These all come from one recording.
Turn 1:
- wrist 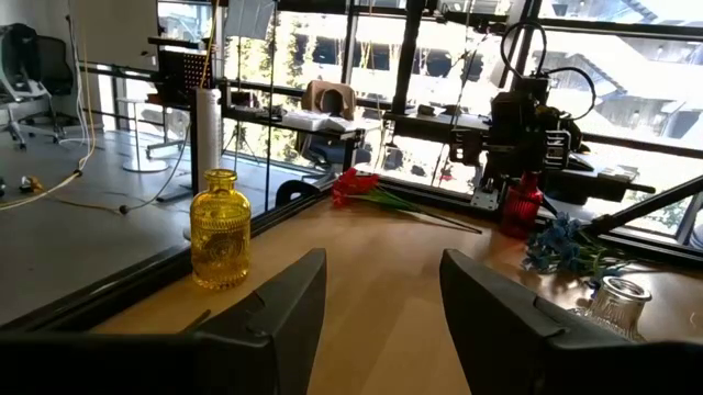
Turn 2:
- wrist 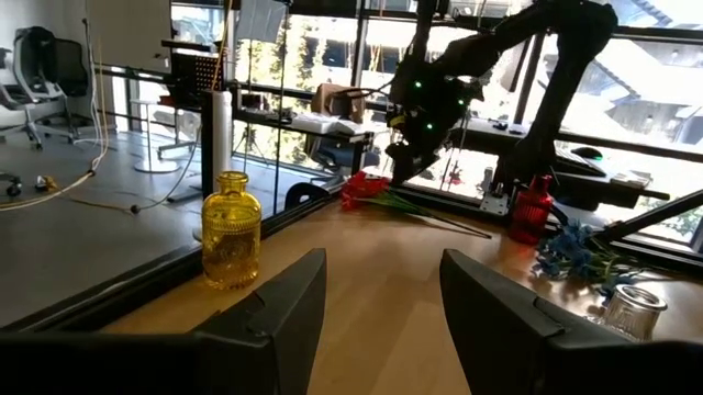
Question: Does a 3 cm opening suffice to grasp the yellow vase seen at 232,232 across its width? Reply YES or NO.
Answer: NO

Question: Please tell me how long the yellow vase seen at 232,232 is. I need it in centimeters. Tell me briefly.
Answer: Around 12.8 cm, longest side.

